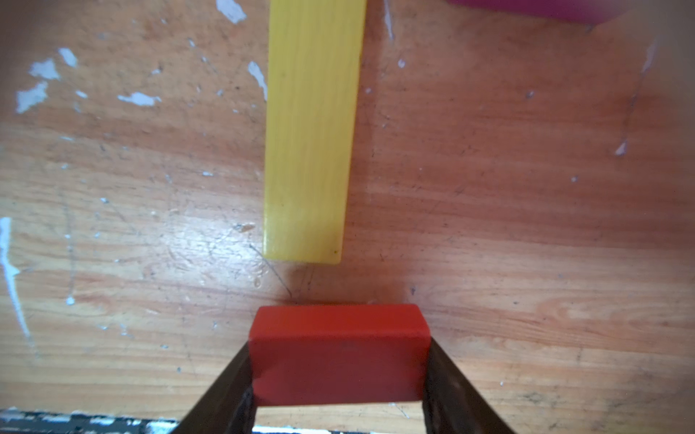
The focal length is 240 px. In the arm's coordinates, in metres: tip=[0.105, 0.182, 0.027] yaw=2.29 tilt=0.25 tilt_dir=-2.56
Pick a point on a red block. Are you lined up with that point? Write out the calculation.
Red block: pixel (338, 335)
Where the gripper would land: (342, 351)
Error right in the picture ≈ -0.002 m
Error up in the picture ≈ 0.018 m
Picture right, in the arm's axes = (cos(yaw), sin(yaw)) = (cos(2.29), sin(2.29)) = (-0.659, 0.752)
Picture up, in the arm's axes = (-sin(yaw), cos(yaw)) = (-0.752, -0.659)
Move = error right · picture right + error up · picture up = -0.002 · (-0.659, 0.752) + 0.018 · (-0.752, -0.659) = (-0.012, -0.013) m
New position = tip + move = (0.105, 0.182) + (-0.012, -0.013) = (0.093, 0.169) m
Distance to move = √((-0.012)² + (-0.013)²) = 0.018 m
Lined up (within 0.02 m)? 0.018 < 0.02, so yes
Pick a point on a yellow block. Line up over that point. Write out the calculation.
Yellow block: pixel (311, 131)
Where the gripper would land: (342, 351)
Error right in the picture ≈ -0.011 m
Error up in the picture ≈ 0.077 m
Picture right, in the arm's axes = (cos(yaw), sin(yaw)) = (cos(2.29), sin(2.29)) = (-0.659, 0.752)
Picture up, in the arm's axes = (-sin(yaw), cos(yaw)) = (-0.752, -0.659)
Move = error right · picture right + error up · picture up = -0.011 · (-0.659, 0.752) + 0.077 · (-0.752, -0.659) = (-0.051, -0.059) m
New position = tip + move = (0.105, 0.182) + (-0.051, -0.059) = (0.054, 0.123) m
Distance to move = √((-0.051)² + (-0.059)²) = 0.078 m
Lined up before the move (within 0.02 m)? 0.078 ≥ 0.02, so no
